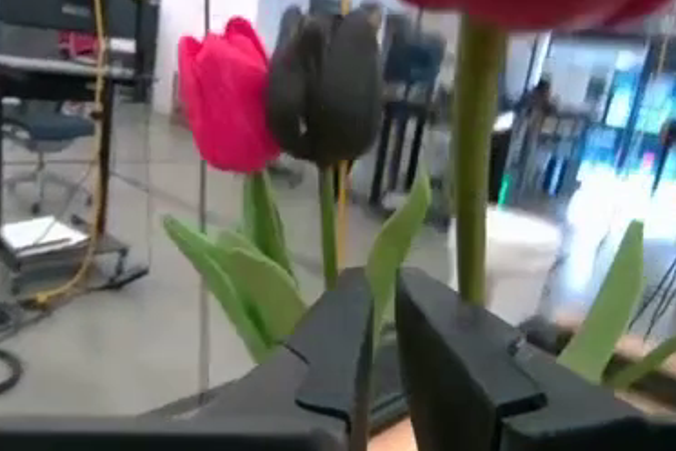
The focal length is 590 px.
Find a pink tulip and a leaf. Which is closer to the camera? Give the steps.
Pink tulip: at (220, 60), depth ≈ 17.8 cm
Leaf: at (587, 351), depth ≈ 19.9 cm
Comparison: 17.8 < 19.9
Closer: pink tulip
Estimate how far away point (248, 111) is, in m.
0.179
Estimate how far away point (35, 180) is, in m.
3.560
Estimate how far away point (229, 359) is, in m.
2.440
